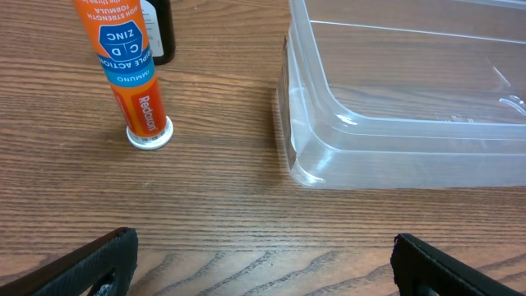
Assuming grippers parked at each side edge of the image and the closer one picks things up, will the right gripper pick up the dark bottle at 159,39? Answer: no
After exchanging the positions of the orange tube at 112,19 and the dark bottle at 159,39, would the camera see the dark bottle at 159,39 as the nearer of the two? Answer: yes
